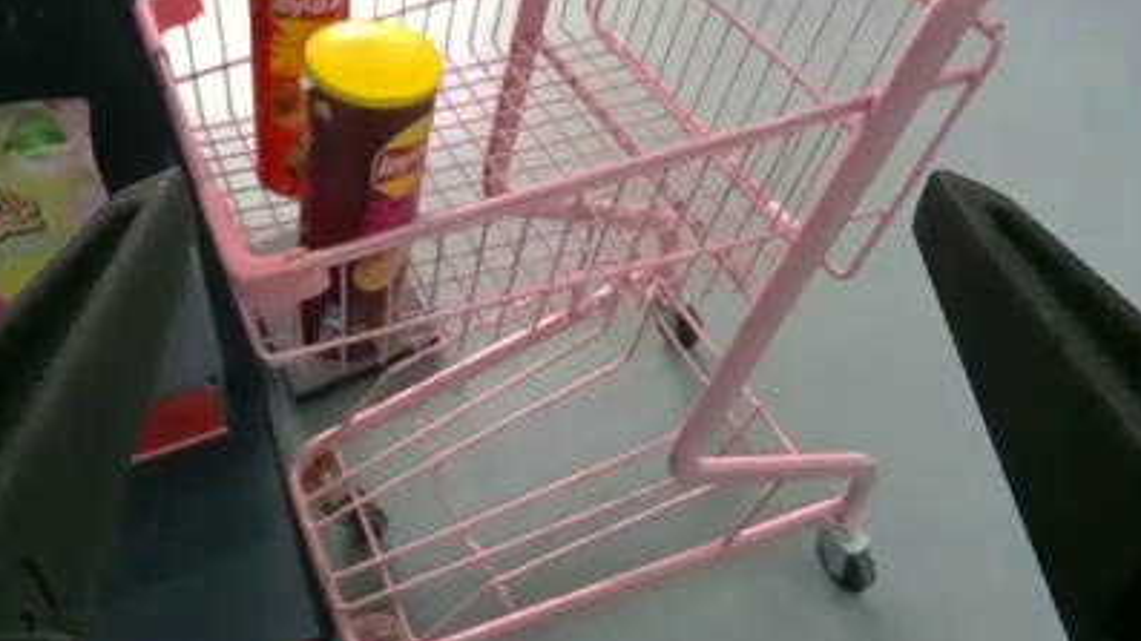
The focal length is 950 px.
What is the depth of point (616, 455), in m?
1.26
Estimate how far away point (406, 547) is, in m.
1.17
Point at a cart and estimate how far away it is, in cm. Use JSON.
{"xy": [484, 464], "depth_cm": 125.4}
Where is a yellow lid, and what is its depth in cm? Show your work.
Pixel: (375, 61)
Edges: (306, 64), (444, 64)
Apparent size = 444 - 306 = 138 px
Physical size ~ 6.8 cm
Distance = focal length * physical size / apparent size = 950 * 6.8 / 138 = 46.8 cm
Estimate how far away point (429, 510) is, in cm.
120.4
